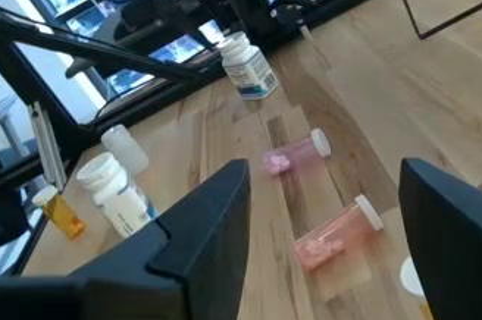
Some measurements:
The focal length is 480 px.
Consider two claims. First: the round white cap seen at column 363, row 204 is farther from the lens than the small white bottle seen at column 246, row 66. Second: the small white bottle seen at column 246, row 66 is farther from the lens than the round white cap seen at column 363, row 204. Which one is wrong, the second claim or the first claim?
the first claim

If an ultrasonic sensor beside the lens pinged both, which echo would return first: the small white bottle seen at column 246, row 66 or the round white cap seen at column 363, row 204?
the round white cap

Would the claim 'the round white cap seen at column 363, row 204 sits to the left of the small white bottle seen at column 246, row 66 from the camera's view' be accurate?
no

